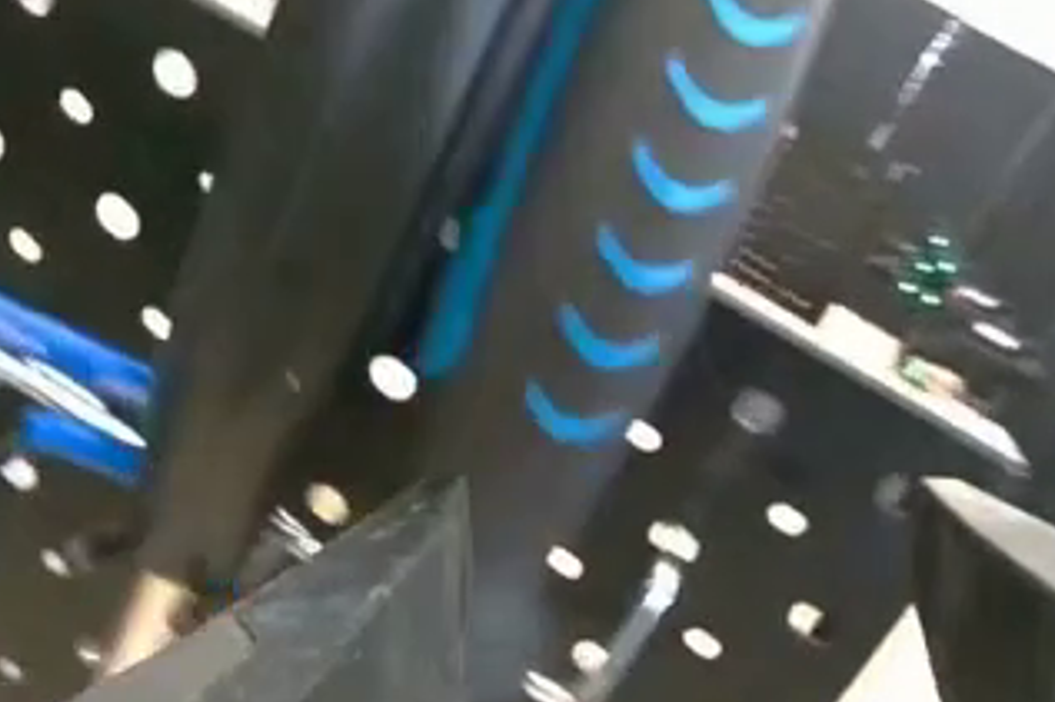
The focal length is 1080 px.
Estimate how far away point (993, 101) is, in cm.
275.6
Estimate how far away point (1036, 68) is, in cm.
272.9
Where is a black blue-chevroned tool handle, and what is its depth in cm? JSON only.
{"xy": [604, 224], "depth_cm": 12.2}
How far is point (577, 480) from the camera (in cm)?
13.5
